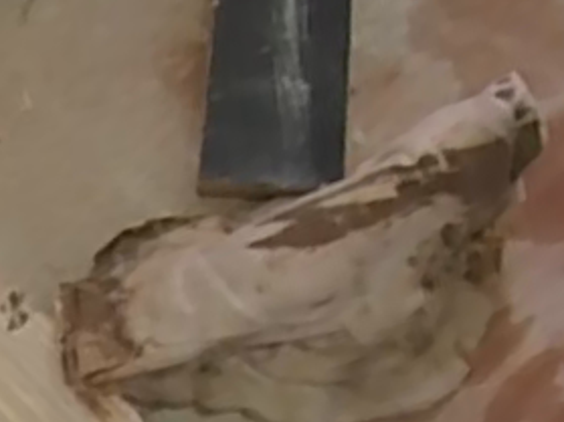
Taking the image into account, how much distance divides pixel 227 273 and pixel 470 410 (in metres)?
0.107

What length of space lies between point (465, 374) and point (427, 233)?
5.9cm

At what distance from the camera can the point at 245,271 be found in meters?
0.370

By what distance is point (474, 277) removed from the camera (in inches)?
16.81

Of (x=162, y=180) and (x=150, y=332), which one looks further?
(x=162, y=180)

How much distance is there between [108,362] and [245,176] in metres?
0.089

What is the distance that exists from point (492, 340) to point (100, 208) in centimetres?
14.9

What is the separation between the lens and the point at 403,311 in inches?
15.71

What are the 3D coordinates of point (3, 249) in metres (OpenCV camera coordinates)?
(-0.102, 0.014, 0.421)

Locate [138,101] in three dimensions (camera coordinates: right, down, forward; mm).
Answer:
(-55, -42, 443)

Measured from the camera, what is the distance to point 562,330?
0.428 m

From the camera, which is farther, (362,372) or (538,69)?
(538,69)

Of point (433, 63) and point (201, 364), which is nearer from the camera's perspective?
point (201, 364)

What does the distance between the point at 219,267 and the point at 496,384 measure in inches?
4.50

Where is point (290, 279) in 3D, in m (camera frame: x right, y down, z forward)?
(0.002, 0.022, 0.370)

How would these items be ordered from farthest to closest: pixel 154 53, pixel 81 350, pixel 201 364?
pixel 154 53 > pixel 201 364 > pixel 81 350

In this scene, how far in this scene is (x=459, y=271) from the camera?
0.417 metres

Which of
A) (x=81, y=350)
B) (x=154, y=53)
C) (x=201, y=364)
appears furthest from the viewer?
(x=154, y=53)

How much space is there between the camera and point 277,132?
420 mm

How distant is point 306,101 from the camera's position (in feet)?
1.396

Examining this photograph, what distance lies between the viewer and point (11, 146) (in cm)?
43.4

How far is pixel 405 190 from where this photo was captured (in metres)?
0.380

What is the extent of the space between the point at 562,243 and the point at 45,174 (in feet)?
0.634
